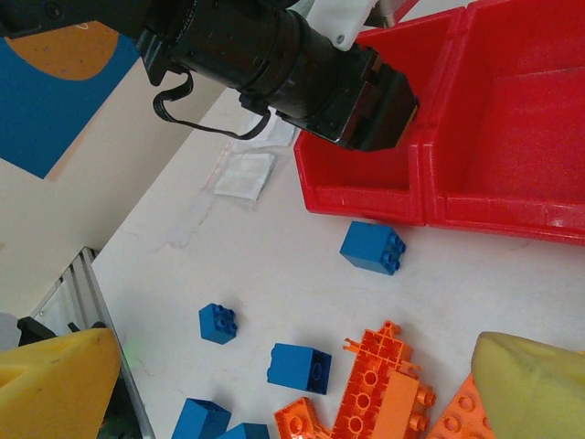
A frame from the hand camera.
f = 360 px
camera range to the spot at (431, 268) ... 29 cm.
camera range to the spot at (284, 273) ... 37 cm.
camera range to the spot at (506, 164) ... 29 cm.
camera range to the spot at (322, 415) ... 28 cm.
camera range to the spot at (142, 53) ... 19 cm.
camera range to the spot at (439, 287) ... 28 cm.
